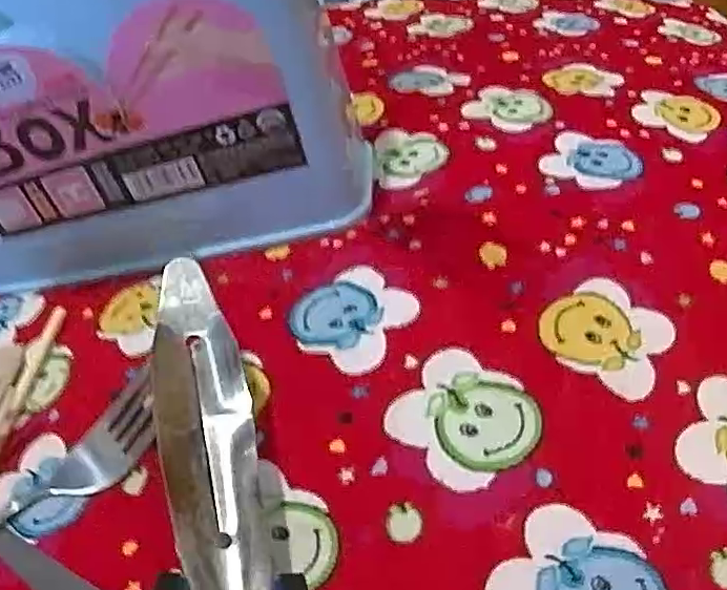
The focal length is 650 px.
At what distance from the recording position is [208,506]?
4.88 inches

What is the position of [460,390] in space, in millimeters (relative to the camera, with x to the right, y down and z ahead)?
(25, 24, 163)

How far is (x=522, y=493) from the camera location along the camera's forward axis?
5.45 inches

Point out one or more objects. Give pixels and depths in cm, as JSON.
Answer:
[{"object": "blue box", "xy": [99, 124], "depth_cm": 19.2}, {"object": "steel peeler", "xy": [208, 439], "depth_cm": 13.7}]

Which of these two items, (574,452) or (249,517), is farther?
(574,452)

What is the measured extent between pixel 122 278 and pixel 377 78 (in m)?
0.168

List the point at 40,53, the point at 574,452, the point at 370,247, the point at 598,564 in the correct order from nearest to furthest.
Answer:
the point at 598,564 < the point at 574,452 < the point at 40,53 < the point at 370,247

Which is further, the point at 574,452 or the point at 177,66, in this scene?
the point at 177,66

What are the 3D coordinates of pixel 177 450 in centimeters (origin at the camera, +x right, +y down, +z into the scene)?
(-4.1, 3.4, 13.5)

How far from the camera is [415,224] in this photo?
8.63 inches

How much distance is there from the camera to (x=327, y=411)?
0.166 metres

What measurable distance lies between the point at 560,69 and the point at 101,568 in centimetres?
28.9

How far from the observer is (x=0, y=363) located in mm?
203

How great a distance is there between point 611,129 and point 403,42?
0.151 metres

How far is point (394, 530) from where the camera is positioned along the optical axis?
0.447ft

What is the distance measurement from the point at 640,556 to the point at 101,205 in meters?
0.200

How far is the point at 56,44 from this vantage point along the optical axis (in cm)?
17.0

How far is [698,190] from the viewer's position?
0.209 meters
